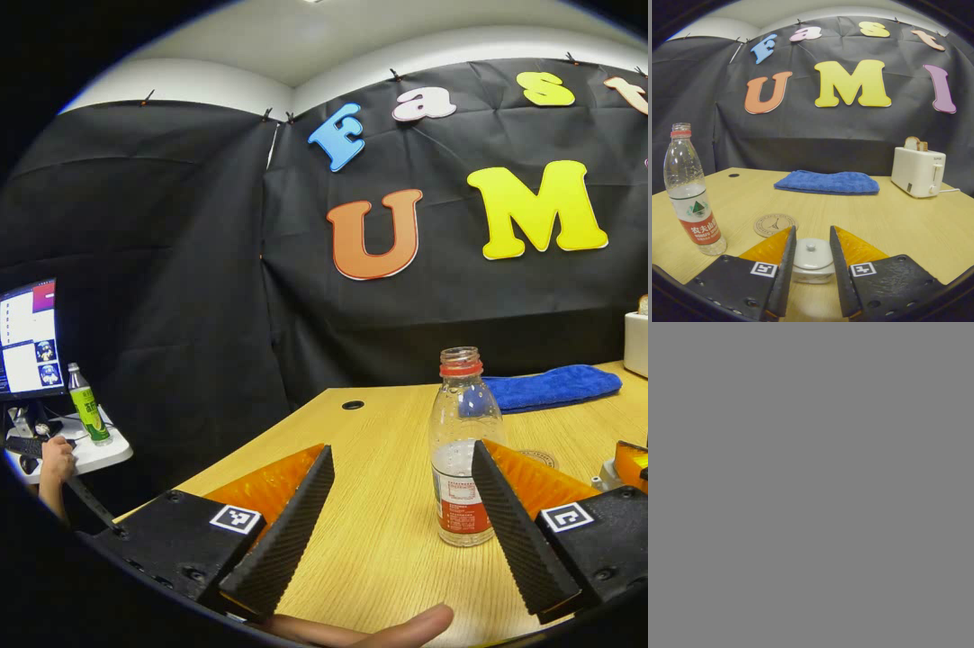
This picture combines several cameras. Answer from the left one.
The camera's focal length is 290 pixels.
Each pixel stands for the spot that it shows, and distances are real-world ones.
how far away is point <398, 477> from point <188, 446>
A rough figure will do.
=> 63 cm
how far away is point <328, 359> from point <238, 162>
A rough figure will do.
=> 79 cm
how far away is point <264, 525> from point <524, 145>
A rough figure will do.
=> 87 cm
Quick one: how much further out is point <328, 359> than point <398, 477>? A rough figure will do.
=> 52 cm
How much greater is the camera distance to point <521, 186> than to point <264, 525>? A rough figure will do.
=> 41 cm
